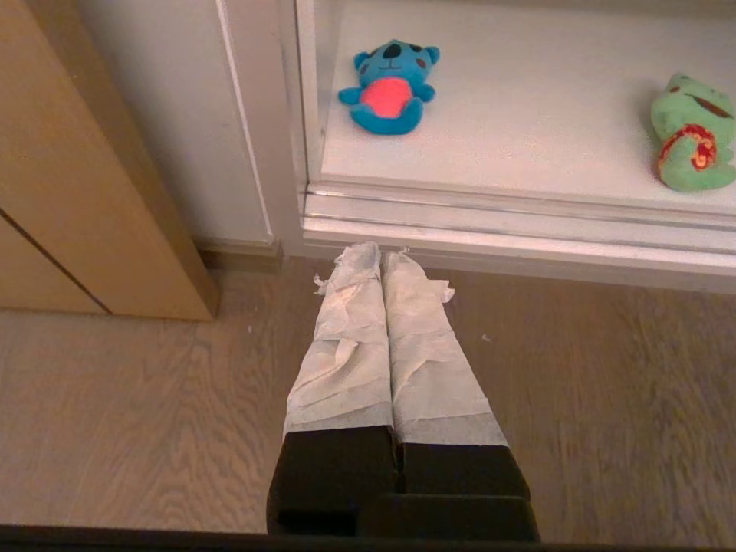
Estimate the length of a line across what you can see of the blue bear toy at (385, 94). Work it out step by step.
Physical size ≈ 15.3 cm
Edges: (379, 133), (396, 40)
Size in pixels = √((396 - 379)² + (133 - 40)²) = 95 px
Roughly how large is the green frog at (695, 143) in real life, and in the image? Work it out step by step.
Physical size ≈ 17.1 cm
Edges: (689, 77), (700, 189)
Size in pixels = √((700 - 689)² + (189 - 77)²) = 113 px
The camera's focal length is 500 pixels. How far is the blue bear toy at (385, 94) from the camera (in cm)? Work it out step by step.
Depth = focal length · physical size / size in pixels = 500 · 15.3 / 95 = 80.5 cm
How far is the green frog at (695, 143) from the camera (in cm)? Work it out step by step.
Depth = focal length · physical size / size in pixels = 500 · 17.1 / 113 = 75.7 cm
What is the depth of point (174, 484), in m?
0.648
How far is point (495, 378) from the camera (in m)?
0.708
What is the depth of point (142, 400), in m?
0.694
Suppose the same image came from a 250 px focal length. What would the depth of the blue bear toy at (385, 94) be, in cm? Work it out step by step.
Depth = focal length · physical size / size in pixels = 250 · 15.3 / 95 = 40.3 cm
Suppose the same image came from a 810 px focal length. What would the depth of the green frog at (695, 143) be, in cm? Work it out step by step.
Depth = focal length · physical size / size in pixels = 810 · 17.1 / 113 = 122.6 cm
